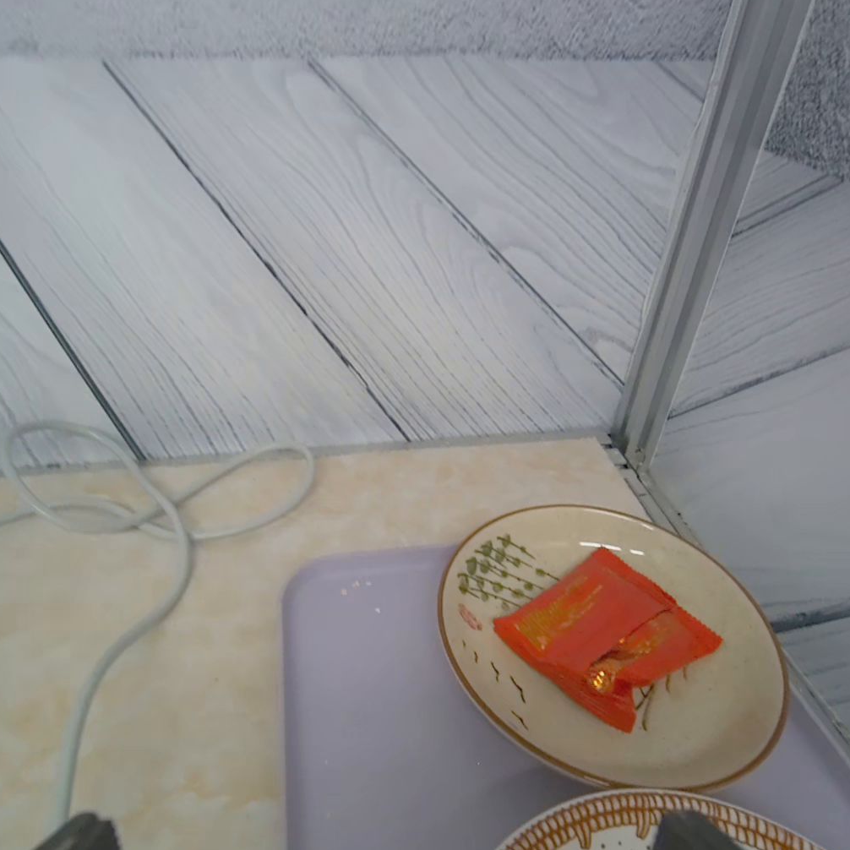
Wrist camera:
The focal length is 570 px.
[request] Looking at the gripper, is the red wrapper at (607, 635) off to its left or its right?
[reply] right
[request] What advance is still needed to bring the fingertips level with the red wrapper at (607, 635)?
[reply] 17.0 cm
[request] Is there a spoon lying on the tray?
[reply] No, there is no spoon in view on the tray.
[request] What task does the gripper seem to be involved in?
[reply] It may be picking up or placing items on the dishes, though a single photo doesn't make the task certain.
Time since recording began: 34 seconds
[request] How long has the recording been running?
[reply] 34 seconds
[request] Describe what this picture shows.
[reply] A light counter against pale wood-patterned panels holds a loose cable and a lavender tray with two patterned dishes, one of them holding a shiny red packet.
